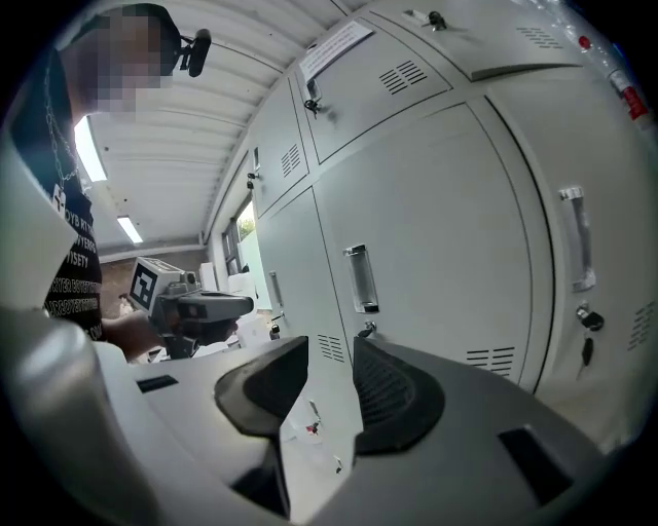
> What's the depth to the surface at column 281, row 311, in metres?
0.446 metres, roughly.
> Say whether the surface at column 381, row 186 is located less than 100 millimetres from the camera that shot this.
no
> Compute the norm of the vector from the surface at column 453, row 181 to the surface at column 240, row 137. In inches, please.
approx 89.5 inches
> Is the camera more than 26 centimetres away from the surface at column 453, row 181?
no
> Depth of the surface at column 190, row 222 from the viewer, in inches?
Maybe 119.3 inches.
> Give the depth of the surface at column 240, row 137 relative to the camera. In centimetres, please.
The depth is 142.4 centimetres.
